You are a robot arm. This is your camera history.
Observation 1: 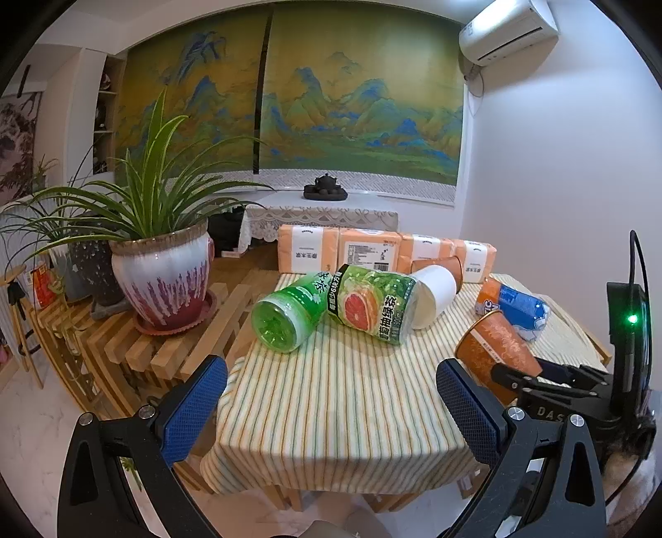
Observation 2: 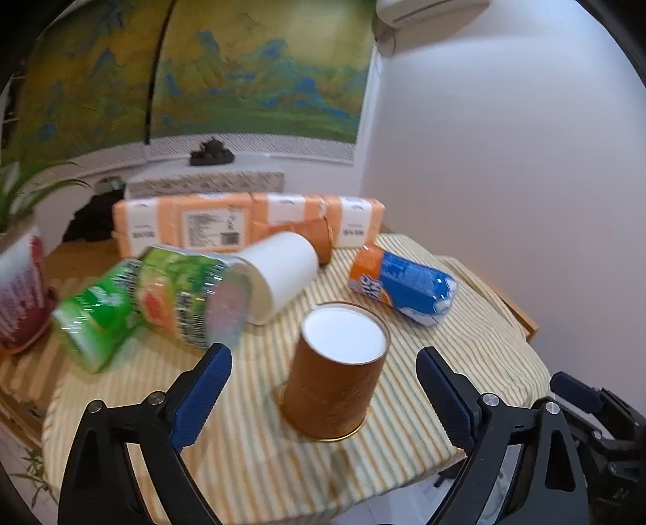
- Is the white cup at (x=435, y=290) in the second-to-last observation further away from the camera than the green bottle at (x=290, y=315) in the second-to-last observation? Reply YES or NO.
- YES.
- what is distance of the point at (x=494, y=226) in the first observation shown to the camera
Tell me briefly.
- 135.8 centimeters from the camera.
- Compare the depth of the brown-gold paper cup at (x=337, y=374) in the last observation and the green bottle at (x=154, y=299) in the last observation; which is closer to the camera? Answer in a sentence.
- I'd say the brown-gold paper cup.
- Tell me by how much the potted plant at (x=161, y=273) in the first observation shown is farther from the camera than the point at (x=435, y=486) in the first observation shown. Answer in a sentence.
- The potted plant at (x=161, y=273) in the first observation shown sits 6.1 centimeters further back.
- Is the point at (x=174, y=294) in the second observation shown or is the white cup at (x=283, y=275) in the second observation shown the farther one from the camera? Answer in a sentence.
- The farther one is the white cup at (x=283, y=275) in the second observation shown.
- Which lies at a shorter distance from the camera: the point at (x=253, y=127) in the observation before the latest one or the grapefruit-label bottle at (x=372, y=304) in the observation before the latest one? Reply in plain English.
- Going with the grapefruit-label bottle at (x=372, y=304) in the observation before the latest one.
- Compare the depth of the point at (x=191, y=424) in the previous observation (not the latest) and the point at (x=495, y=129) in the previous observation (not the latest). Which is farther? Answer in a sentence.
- The point at (x=495, y=129) in the previous observation (not the latest) is more distant.
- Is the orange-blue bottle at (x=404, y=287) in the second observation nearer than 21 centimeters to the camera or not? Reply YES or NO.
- NO.
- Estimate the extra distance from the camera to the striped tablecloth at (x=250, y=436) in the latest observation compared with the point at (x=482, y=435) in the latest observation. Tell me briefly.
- Approximately 9.4 centimeters.
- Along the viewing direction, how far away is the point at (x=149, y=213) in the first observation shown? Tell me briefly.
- Roughly 24.6 centimeters.
